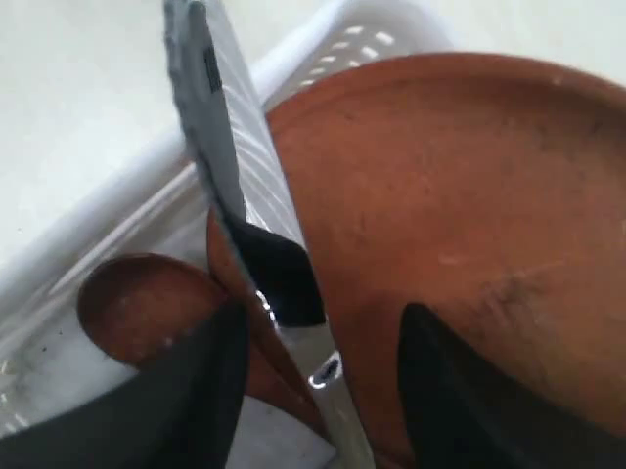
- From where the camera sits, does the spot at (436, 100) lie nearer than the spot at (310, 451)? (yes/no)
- yes
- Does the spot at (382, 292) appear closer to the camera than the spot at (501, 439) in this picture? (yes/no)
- no
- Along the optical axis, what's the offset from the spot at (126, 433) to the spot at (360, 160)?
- Measured from the camera, the spot at (360, 160) sits behind the spot at (126, 433) by 6.5cm.
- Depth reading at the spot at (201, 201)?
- The distance from the camera to the spot at (201, 201) comes out to 17.1cm.
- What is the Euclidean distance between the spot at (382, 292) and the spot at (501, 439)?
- The direct distance between the spot at (382, 292) and the spot at (501, 439) works out to 8.0cm.
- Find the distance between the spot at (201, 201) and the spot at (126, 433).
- The real-world distance between the spot at (201, 201) and the spot at (126, 433) is approximately 11.6cm.
